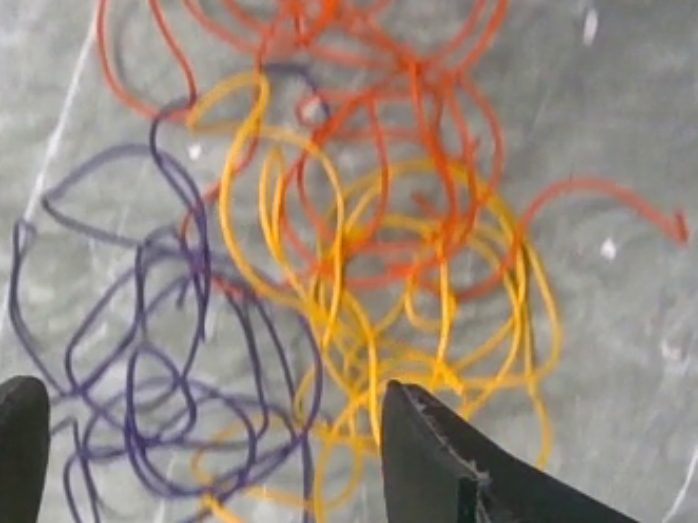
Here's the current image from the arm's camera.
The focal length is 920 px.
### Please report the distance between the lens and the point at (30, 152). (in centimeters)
31.0

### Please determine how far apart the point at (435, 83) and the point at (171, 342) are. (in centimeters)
12.1

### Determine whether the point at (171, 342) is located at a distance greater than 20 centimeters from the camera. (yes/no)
Yes

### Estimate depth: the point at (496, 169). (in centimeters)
29.2

